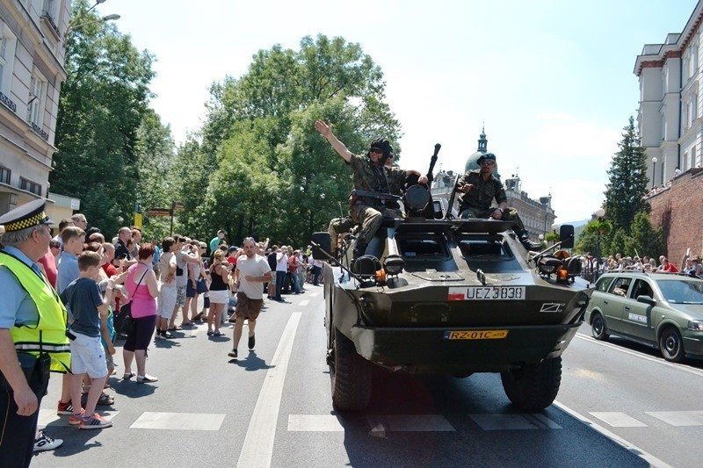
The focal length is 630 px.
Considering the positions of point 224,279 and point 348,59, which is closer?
point 224,279

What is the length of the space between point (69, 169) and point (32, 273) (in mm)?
32256

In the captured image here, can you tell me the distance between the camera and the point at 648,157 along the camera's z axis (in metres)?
63.7

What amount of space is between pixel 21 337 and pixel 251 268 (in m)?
6.29

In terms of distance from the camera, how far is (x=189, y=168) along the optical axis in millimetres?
49469

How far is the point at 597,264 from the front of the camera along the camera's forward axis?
1185 inches

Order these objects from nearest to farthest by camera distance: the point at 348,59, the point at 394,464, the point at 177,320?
the point at 394,464 → the point at 177,320 → the point at 348,59

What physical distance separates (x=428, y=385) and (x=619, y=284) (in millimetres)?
7002

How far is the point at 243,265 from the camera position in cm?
969

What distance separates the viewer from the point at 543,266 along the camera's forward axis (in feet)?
19.7

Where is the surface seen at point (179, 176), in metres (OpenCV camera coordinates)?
(-13.88, -4.69, 50.50)

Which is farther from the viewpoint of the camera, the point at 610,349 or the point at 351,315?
the point at 610,349

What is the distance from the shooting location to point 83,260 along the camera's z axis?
566 centimetres

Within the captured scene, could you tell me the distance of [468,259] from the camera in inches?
250

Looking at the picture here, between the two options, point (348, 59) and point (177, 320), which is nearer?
point (177, 320)

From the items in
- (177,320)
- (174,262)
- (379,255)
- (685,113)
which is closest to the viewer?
(379,255)

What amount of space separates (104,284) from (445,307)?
11.7 ft

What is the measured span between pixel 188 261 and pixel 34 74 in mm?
12486

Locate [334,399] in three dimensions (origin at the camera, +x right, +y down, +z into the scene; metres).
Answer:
(-0.17, 1.67, 6.27)

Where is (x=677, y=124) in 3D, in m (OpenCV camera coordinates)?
(31.32, -10.57, 60.12)

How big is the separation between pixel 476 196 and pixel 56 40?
64.7 feet

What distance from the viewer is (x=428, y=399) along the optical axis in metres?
7.16

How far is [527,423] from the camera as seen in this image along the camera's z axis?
6156 millimetres
